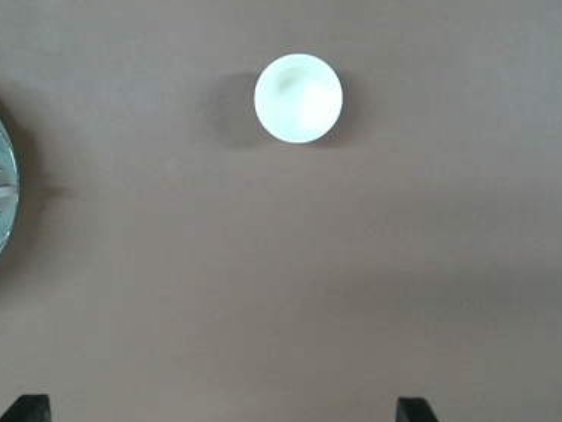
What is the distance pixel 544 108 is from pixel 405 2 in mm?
177

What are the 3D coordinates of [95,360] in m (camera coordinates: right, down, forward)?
(-0.202, 0.163, 0.630)

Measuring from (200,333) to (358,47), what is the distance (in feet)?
1.115

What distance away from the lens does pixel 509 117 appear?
0.599 metres

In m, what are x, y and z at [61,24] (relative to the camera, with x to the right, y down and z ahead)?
(-0.223, -0.188, 0.582)

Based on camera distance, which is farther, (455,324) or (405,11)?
(455,324)

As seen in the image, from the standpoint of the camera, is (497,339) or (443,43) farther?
(497,339)

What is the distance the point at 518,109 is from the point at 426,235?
0.513 ft

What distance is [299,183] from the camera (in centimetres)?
60.7

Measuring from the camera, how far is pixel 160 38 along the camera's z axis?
586mm

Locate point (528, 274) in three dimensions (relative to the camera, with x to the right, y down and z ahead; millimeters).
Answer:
(258, 66, 621)

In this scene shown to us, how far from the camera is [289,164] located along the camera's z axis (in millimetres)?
604

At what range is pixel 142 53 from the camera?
1.927 feet

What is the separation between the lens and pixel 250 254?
0.616 m

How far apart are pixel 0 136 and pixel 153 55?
168 millimetres

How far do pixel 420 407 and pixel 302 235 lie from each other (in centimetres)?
47.2

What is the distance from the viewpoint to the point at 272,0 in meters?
0.582

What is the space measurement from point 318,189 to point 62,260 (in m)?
0.280

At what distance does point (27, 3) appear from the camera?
579 mm

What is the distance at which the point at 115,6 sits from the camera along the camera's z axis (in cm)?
58.1
